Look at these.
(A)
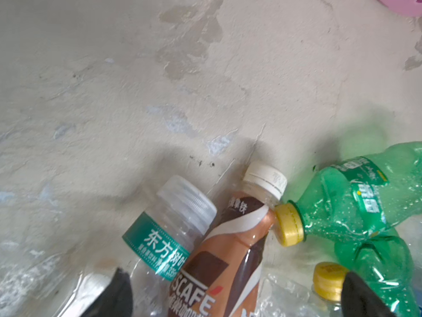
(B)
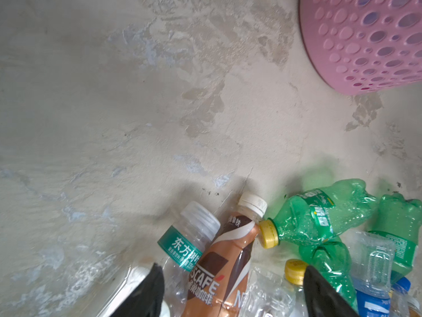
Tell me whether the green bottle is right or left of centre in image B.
Right.

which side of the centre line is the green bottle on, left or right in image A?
Right.

